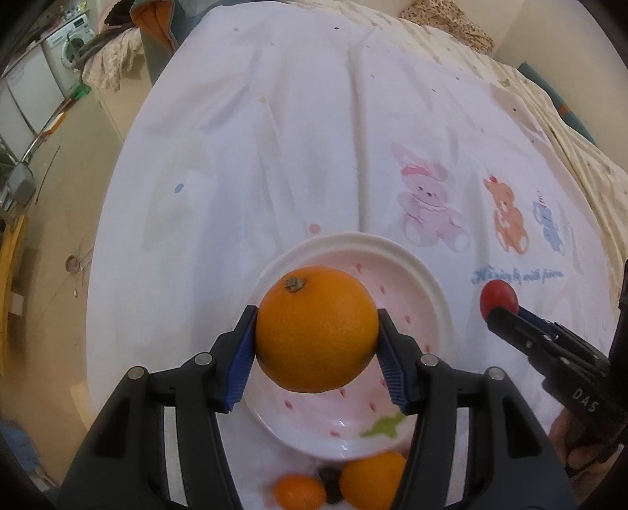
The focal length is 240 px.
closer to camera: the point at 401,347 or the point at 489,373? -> point at 489,373
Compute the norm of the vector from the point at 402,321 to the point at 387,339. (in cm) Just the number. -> 14
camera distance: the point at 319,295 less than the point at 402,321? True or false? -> True.
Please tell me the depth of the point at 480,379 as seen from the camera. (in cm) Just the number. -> 6
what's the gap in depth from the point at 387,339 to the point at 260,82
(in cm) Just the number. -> 18
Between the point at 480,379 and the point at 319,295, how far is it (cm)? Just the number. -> 7
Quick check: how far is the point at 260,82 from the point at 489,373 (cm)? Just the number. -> 38
